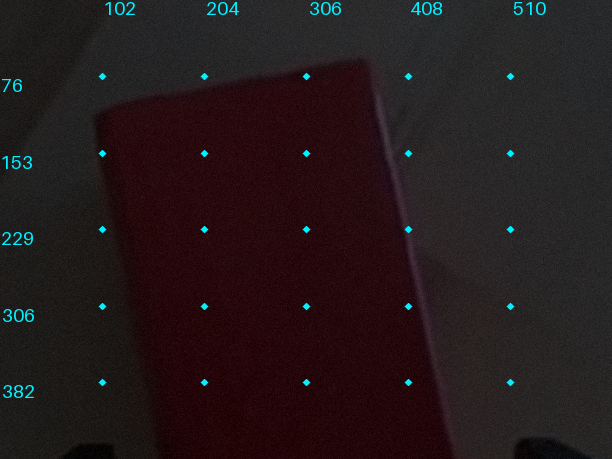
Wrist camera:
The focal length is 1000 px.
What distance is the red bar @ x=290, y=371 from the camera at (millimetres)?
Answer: 97 millimeters.
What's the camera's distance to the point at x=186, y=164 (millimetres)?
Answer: 99 millimeters.
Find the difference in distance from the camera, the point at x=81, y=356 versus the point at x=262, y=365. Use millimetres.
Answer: 26 millimeters.
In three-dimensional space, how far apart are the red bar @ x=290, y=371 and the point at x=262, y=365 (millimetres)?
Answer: 3 millimeters.
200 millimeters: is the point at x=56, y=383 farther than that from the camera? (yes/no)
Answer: No.
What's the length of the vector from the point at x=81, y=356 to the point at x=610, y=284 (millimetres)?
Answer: 69 millimeters.
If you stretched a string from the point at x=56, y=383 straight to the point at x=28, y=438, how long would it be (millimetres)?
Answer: 8 millimeters.
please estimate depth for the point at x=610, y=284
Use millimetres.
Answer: 133 millimeters.
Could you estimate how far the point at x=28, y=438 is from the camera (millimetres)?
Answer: 121 millimeters.
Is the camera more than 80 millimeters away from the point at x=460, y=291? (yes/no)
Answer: Yes.
